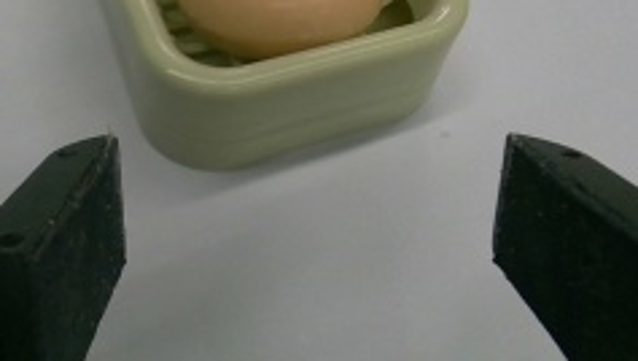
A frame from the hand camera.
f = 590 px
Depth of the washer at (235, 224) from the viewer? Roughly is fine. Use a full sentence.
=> I can't answer that: there isn't a washer in the photo.
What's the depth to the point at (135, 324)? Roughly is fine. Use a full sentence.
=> The depth of the point at (135, 324) is 5 inches.
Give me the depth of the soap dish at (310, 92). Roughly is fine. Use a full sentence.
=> In this image, the depth of the soap dish at (310, 92) is roughly 5 inches.
